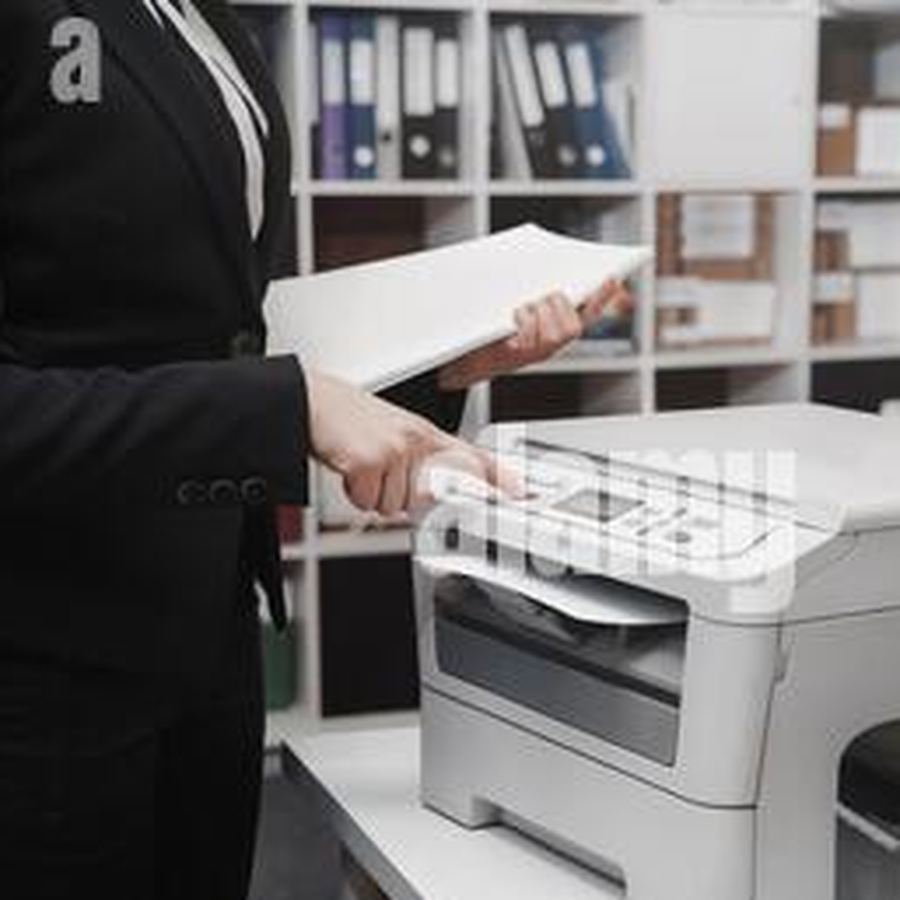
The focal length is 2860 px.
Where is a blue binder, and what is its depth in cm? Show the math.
Location: (334, 96)
Edges: (330, 15), (334, 176)
Size in pixels = √((334 − 330)² + (176 − 15)²) = 161 px
True size ≈ 25.9 cm
Depth = focal length × true size / size in pixels = 2860 × 25.9 / 161 = 460.1 cm
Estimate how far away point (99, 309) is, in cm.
235.5
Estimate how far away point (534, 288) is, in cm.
254.4
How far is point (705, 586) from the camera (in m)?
2.29
